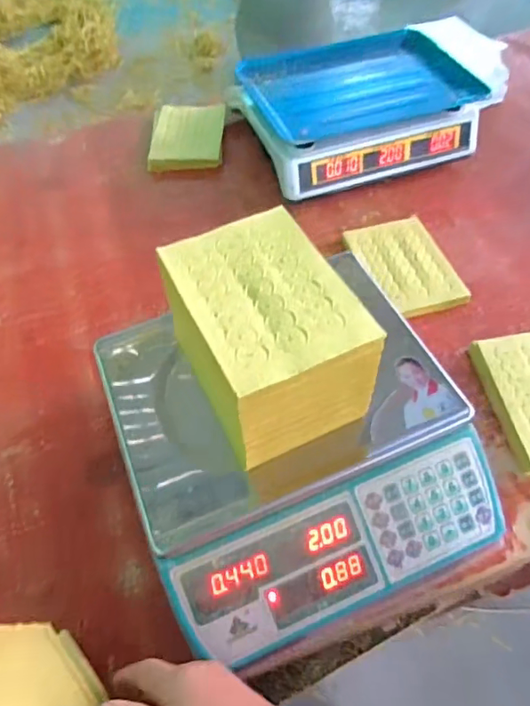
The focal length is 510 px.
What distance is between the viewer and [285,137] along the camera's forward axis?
2.281 ft

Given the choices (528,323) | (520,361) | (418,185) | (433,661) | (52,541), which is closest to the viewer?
(52,541)

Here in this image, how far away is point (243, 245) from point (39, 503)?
34.4 centimetres

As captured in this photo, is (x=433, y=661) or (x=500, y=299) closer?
(x=500, y=299)

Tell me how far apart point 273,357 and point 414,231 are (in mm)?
441

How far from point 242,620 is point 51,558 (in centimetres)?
21.0

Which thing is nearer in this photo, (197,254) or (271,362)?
(271,362)

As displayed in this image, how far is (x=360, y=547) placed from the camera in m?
0.435

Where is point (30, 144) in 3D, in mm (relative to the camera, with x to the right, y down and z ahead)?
(-391, -348, 849)

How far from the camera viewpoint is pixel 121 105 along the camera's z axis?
254.4 centimetres

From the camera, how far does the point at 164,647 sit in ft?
1.477

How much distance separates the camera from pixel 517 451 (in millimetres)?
518

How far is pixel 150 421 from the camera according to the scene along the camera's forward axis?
46.5 centimetres

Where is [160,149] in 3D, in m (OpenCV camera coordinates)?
(-0.170, -0.331, 0.828)

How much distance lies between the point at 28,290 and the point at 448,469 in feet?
1.876

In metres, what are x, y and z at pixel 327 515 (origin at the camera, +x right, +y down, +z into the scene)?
(0.054, 0.139, 0.435)

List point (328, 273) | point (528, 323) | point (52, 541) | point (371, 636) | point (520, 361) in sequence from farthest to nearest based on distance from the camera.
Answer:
point (371, 636)
point (528, 323)
point (520, 361)
point (52, 541)
point (328, 273)

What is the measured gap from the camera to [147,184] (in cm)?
81.5

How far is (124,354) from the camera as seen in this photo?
0.493 meters

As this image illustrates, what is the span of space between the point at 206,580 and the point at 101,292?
0.414 m

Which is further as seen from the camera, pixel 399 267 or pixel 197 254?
pixel 399 267

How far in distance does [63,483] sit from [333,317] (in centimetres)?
35.2

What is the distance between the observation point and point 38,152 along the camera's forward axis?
0.836m
